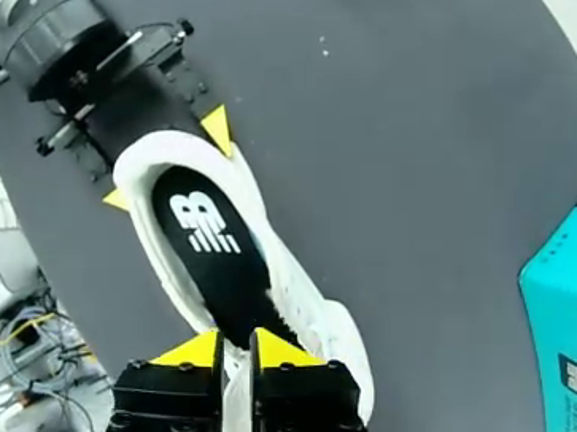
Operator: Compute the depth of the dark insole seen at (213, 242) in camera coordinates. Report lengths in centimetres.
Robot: ~23.8 cm
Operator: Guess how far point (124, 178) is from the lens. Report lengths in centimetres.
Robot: ~16.4 cm
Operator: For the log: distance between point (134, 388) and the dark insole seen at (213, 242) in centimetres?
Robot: ~17.0 cm
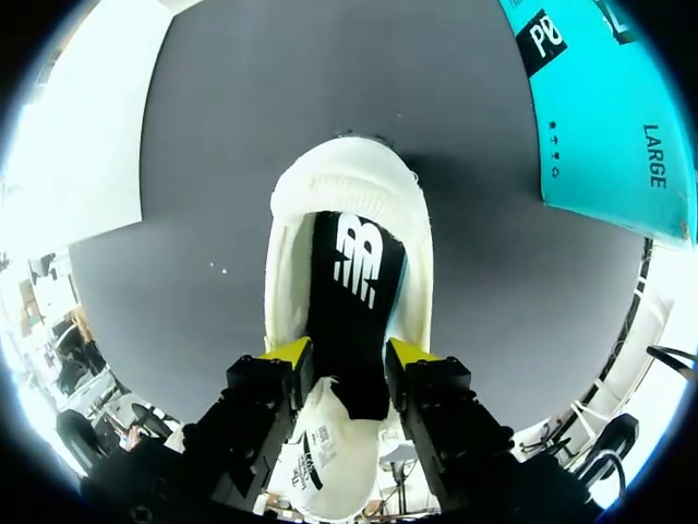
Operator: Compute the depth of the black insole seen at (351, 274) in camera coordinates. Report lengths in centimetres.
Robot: ~14.0 cm
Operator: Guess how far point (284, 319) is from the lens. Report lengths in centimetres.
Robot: ~11.2 cm
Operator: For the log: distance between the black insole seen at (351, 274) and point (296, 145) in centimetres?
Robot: ~10.4 cm
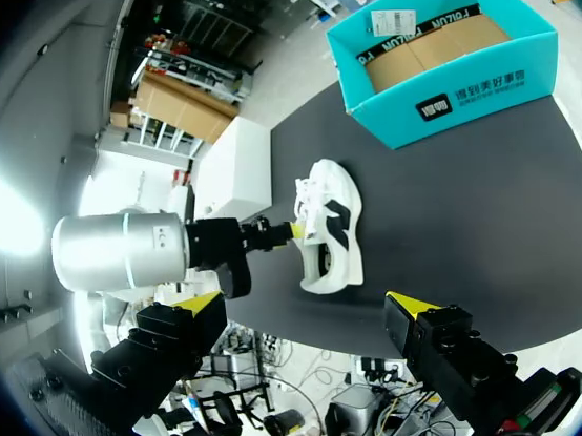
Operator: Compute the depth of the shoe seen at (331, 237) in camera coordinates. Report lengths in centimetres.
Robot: ~40.1 cm
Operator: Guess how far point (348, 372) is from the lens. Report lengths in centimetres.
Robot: ~115.5 cm
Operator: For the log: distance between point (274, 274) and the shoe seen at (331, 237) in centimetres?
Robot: ~29.8 cm
